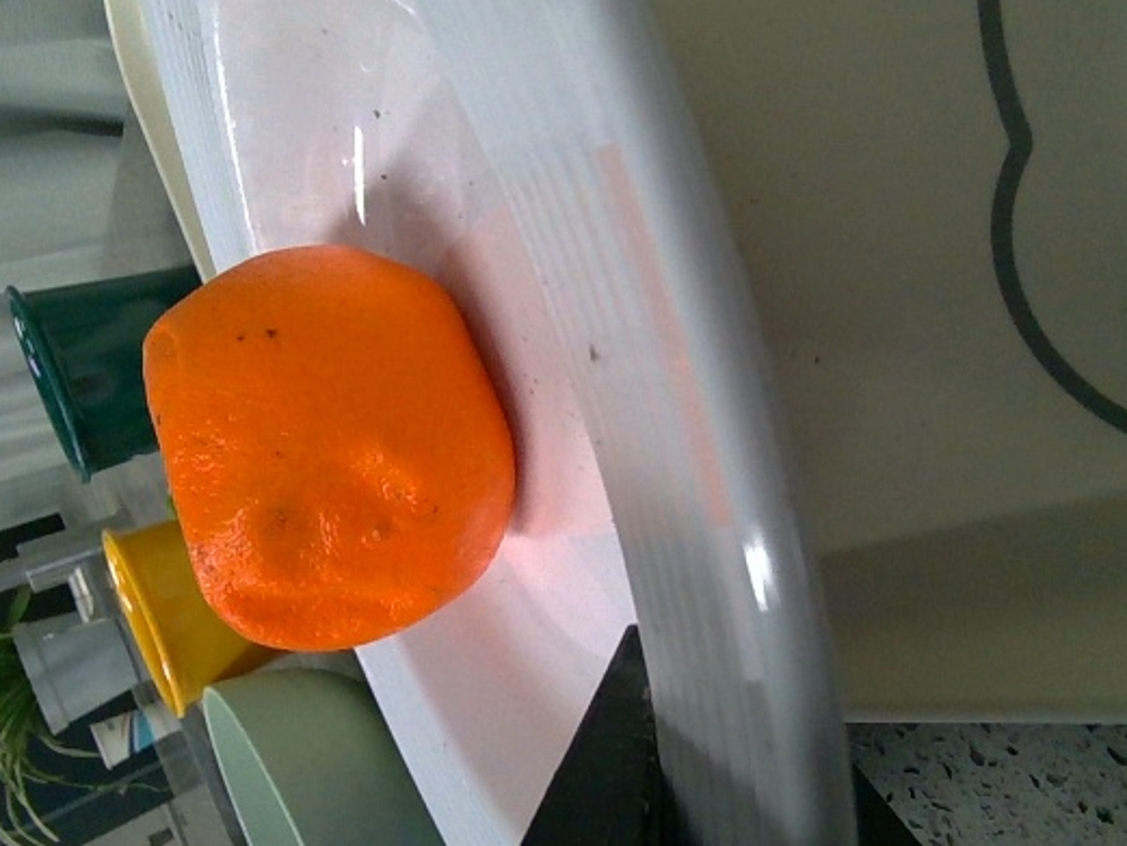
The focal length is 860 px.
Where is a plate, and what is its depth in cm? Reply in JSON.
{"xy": [656, 360], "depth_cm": 5.8}
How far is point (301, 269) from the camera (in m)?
0.14
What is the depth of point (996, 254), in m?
0.08
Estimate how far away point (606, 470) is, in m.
0.07
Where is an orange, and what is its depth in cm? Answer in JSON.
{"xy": [327, 448], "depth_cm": 13.3}
